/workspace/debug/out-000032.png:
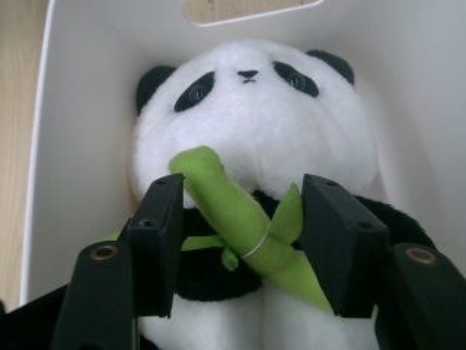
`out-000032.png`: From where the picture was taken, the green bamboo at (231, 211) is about 9.2 cm away.
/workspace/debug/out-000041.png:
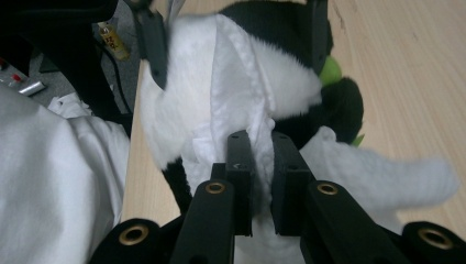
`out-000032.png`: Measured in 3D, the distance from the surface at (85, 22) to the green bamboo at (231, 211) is 11.9 cm.
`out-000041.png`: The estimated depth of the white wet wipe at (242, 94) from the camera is 9.7 cm.
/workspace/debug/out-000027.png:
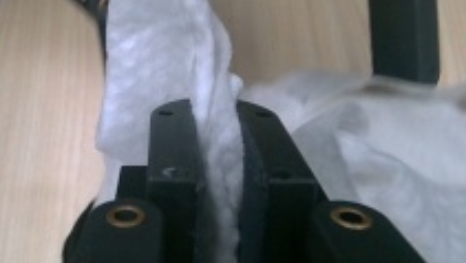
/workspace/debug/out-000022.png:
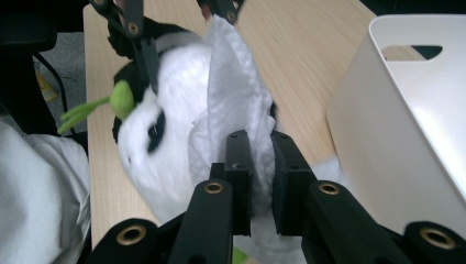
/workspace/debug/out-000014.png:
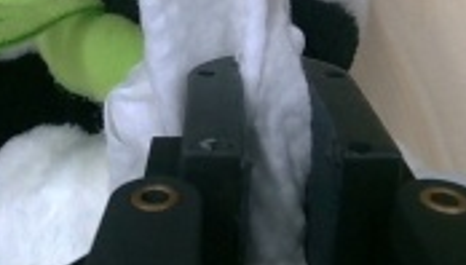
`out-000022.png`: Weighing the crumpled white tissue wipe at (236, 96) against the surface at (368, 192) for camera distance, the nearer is the crumpled white tissue wipe at (236, 96).
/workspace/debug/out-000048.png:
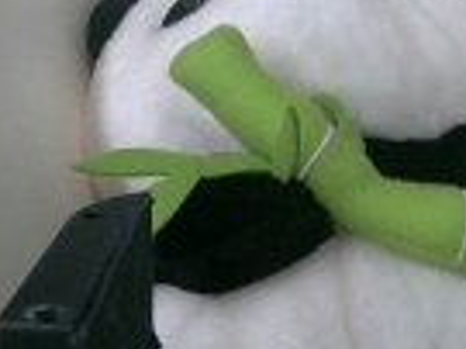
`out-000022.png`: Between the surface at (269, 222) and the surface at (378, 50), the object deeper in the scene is the surface at (378, 50).
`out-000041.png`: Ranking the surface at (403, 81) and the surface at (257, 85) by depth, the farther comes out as the surface at (403, 81).
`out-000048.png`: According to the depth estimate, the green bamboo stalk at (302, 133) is 17.0 cm from the camera.
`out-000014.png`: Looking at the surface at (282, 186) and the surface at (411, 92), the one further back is the surface at (411, 92).
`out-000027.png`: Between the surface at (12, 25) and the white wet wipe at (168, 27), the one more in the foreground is the white wet wipe at (168, 27).
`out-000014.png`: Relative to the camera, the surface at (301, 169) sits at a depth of 8.8 cm.
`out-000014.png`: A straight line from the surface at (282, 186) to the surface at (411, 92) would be 17.0 cm long.
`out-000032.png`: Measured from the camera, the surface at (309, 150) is 13.2 cm away.
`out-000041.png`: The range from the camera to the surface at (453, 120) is 24.2 cm.
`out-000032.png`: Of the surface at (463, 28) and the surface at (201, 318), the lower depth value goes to the surface at (201, 318).
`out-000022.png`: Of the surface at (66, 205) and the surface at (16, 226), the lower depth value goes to the surface at (16, 226).
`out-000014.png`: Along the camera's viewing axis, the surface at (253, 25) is 8.9 cm out.
